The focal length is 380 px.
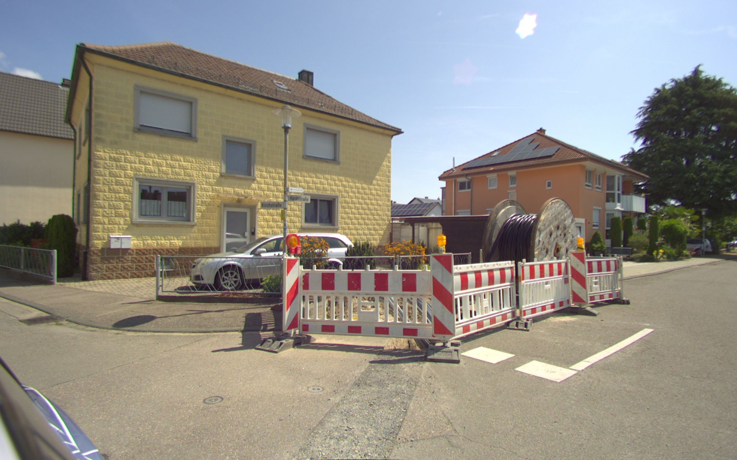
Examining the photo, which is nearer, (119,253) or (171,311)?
(119,253)

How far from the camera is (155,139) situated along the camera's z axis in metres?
12.5

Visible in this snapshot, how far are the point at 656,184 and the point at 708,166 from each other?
162 inches

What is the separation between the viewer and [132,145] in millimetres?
12117

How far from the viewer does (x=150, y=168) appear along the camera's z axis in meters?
12.4

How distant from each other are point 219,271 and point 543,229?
8030 millimetres

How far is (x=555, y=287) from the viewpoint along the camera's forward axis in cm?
747

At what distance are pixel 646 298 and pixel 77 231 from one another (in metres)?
16.9

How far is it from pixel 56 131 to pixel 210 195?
566 inches

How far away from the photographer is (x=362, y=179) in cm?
1813

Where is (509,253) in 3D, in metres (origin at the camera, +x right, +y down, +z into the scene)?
(3.59, 0.60, 9.39)

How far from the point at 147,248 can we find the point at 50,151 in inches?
550

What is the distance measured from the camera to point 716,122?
37692 millimetres

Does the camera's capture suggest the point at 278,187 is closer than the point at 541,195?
Yes

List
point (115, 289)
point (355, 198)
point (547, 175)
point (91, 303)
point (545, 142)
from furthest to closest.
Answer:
1. point (545, 142)
2. point (547, 175)
3. point (355, 198)
4. point (115, 289)
5. point (91, 303)

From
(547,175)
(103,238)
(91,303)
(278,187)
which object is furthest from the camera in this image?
(547,175)

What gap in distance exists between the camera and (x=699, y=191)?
35.3 metres

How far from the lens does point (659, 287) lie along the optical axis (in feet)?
39.4

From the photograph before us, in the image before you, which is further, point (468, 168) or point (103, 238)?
point (468, 168)

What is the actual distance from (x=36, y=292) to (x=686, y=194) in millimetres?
46779

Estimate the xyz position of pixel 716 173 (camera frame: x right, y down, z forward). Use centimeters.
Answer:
(3174, -478, 3441)

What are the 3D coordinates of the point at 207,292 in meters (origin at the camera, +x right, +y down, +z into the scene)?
(-4.05, 1.60, 9.94)

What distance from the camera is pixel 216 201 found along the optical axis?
45.2ft
